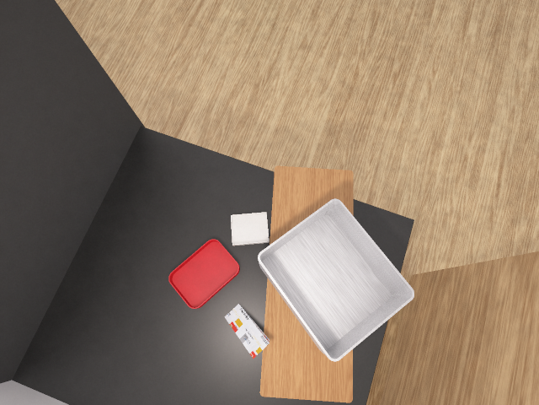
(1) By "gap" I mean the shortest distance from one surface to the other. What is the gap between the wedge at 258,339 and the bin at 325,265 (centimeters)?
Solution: 9.1 centimeters
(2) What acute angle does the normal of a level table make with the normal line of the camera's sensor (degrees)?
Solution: 16 degrees
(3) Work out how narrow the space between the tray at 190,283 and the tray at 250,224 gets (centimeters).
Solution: 2.1 centimeters
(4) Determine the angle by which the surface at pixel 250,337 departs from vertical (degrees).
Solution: 52 degrees
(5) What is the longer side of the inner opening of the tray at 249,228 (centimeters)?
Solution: 9.9 centimeters
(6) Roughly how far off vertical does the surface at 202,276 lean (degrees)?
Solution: 90 degrees
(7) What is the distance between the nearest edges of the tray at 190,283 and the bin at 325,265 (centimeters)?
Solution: 5.5 centimeters
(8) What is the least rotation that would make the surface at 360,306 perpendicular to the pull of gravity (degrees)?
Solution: 0 degrees
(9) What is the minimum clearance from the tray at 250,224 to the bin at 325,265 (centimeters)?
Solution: 2.6 centimeters
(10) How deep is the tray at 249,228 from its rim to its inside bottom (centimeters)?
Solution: 1.4 centimeters
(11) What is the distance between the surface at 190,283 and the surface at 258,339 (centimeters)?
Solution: 24.7 centimeters
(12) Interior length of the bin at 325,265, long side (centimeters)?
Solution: 28.6 centimeters
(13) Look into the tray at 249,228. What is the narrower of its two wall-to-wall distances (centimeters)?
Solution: 8.2 centimeters
